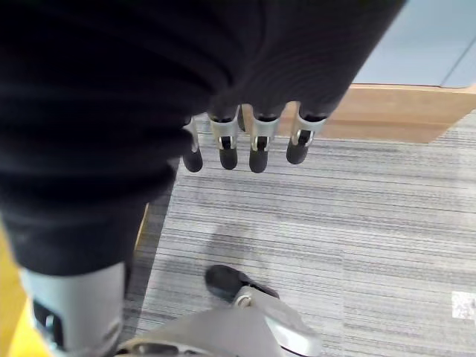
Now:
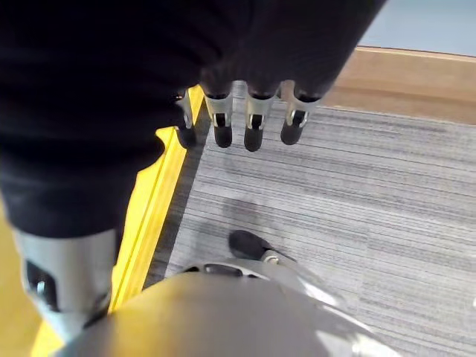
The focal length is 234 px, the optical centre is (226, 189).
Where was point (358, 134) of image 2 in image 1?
[320, 160]
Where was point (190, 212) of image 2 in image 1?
[163, 251]
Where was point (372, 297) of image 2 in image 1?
[356, 321]
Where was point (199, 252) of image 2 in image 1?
[175, 294]
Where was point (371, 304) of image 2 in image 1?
[355, 329]
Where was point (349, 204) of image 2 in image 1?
[320, 227]
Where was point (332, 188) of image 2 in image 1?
[303, 213]
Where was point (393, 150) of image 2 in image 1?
[354, 172]
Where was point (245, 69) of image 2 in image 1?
on the gripper
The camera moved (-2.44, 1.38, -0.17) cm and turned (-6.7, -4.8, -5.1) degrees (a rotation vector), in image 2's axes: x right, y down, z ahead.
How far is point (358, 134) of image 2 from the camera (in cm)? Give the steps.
Match in image 1: (320, 160)
Lens distortion: small
Corrected for the turn = (320, 160) rotated by (6.7, 4.8, 5.1) degrees = (349, 140)
Shift in x = 349 − 358 = -9 px, too small to triangulate
Estimated depth ≈ 66.0 cm
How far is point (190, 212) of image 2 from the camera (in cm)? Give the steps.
Match in image 1: (163, 251)
Lens distortion: small
Corrected for the turn = (163, 251) rotated by (6.7, 4.8, 5.1) degrees = (181, 217)
Shift in x = 181 − 190 = -9 px, too small to triangulate
Estimated depth ≈ 65.2 cm
